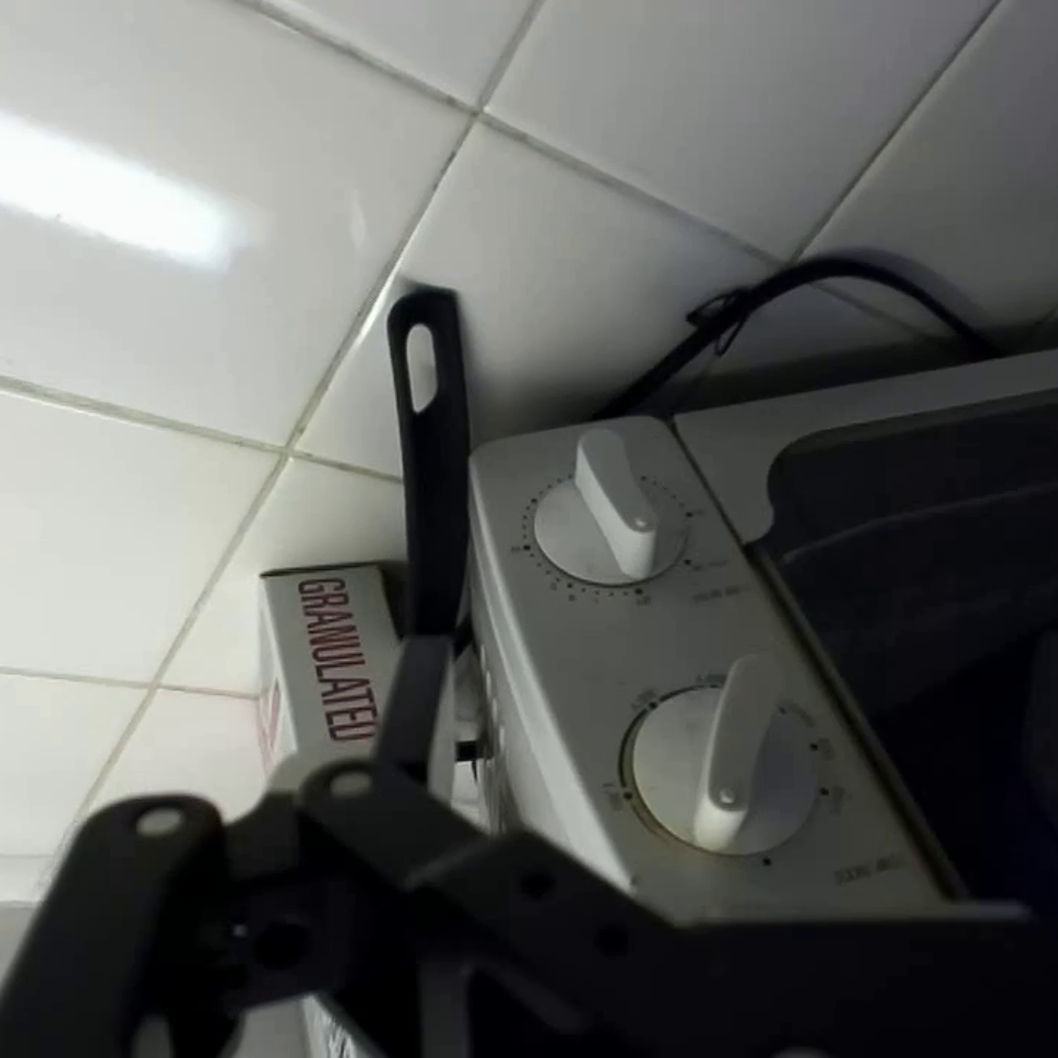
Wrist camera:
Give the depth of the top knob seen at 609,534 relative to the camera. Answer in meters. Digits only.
0.282
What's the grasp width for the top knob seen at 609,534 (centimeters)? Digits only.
3.1
